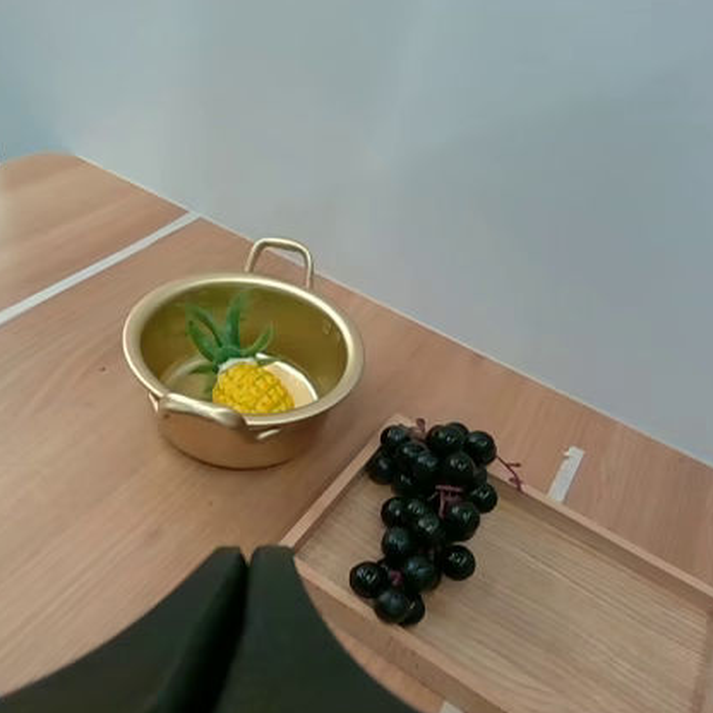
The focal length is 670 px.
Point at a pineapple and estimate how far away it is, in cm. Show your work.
Pixel: (244, 388)
Edge pixels: (194, 371), (263, 351)
Size in pixels = sqrt((263 - 194)^2 + (371 - 351)^2) = 72 px
Real size: about 5.3 cm
Distance = focal length * real size / size in pixels = 670 * 5.3 / 72 = 49.3 cm
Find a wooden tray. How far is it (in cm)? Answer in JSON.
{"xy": [580, 647], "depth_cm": 40.0}
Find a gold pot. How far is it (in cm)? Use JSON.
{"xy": [316, 347], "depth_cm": 52.4}
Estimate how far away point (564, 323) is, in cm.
55.3
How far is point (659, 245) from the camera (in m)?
0.480
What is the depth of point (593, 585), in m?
0.434
